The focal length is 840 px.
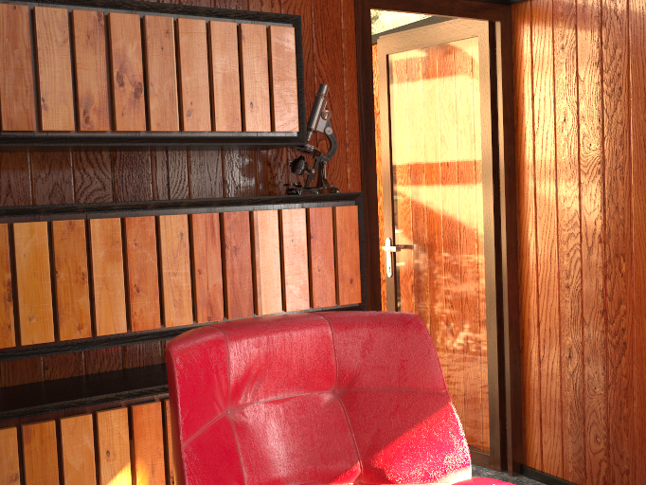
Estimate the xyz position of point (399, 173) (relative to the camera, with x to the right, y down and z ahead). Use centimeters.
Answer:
(35, -32, 385)

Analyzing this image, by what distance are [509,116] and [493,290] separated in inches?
28.3

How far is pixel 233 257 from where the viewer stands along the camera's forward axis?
8.02 feet

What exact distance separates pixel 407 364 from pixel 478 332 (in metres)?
1.91

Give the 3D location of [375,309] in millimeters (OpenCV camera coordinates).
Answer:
(193, 245, 3072)

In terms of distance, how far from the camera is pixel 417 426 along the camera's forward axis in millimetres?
1685

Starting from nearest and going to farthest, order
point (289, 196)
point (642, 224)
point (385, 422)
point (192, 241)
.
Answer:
point (385, 422), point (192, 241), point (289, 196), point (642, 224)

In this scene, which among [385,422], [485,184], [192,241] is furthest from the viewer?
[485,184]

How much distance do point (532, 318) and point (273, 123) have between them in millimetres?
1475

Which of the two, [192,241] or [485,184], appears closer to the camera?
[192,241]

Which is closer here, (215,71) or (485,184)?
(215,71)

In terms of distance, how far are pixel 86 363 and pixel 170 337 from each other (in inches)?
13.9

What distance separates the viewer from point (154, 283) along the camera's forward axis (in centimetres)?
233

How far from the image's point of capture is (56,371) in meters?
2.52

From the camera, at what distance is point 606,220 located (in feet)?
9.85

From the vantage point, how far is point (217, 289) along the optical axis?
7.94ft

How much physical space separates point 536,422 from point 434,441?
73.5 inches

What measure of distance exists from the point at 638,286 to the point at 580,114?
2.21 ft

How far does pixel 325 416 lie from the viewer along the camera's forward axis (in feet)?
5.67

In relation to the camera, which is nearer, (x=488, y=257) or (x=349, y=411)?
(x=349, y=411)

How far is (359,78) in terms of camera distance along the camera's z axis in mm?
3002

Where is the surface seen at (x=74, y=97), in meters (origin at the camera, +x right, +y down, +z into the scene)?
(-0.65, -0.38, 2.23)

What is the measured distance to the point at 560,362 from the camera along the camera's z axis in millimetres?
3251
